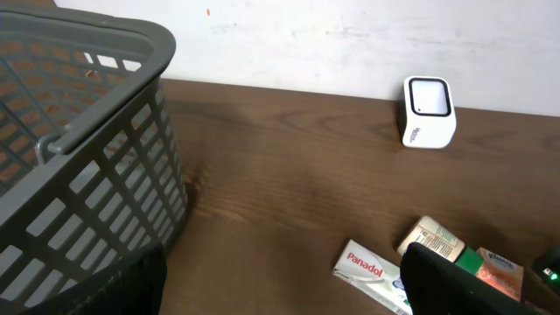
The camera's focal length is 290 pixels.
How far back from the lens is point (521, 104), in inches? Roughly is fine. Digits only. 23
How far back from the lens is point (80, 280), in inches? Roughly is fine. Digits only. 9
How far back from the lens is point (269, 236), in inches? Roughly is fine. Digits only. 17
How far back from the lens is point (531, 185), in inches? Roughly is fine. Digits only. 19
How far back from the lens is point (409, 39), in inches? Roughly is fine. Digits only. 21
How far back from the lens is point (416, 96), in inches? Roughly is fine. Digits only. 21
